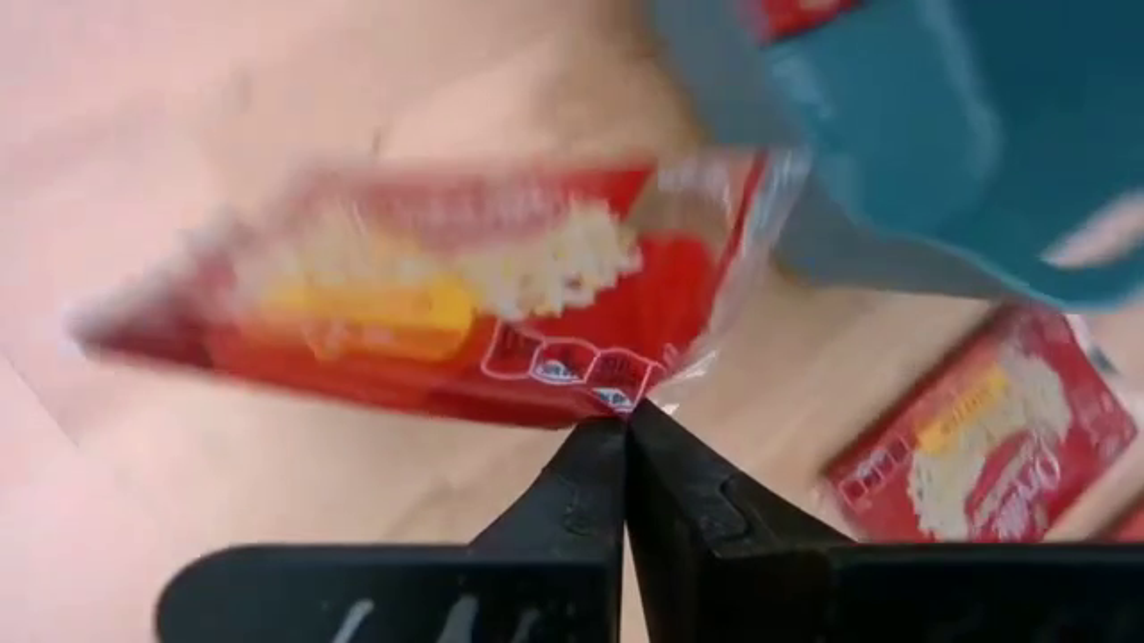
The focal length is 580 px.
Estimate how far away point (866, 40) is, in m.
0.28
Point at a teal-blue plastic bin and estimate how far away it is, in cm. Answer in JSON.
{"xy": [958, 104], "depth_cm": 29.5}
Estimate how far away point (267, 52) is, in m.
0.22
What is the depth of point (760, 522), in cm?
6.1
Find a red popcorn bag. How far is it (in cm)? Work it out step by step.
Position in the image: (975, 463)
Endpoints: (924, 381), (1053, 522)
Span in pixels = sqrt((1053 - 924)**2 + (522 - 381)**2) = 191 px
Actual span ~ 9.7 cm
Depth = focal length * actual span / span in pixels = 580 * 9.7 / 191 = 29.5 cm
